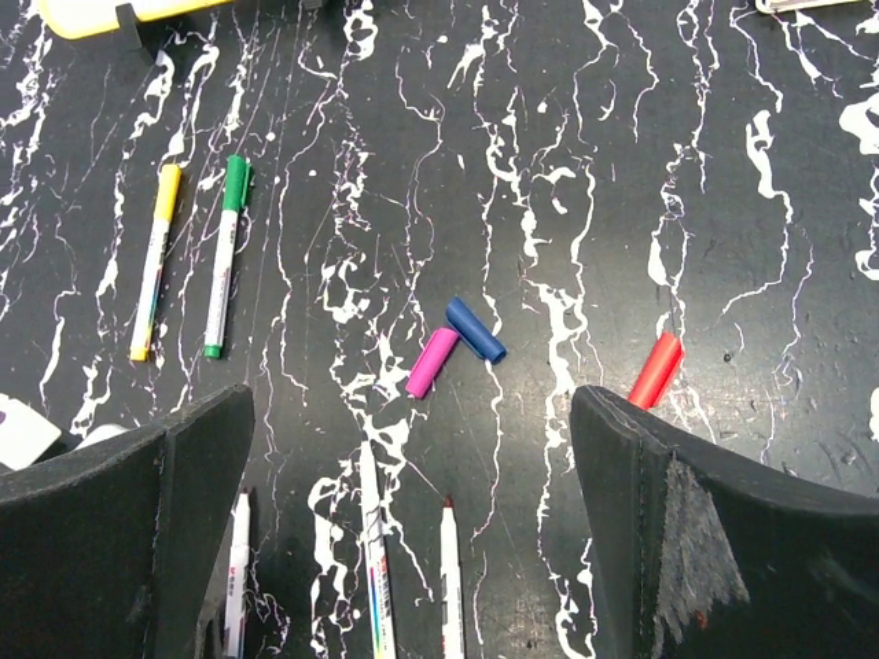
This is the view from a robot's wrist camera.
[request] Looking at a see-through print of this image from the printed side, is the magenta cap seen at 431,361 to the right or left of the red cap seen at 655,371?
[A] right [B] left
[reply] [B] left
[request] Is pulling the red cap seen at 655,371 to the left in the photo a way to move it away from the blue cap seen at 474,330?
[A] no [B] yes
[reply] [A] no
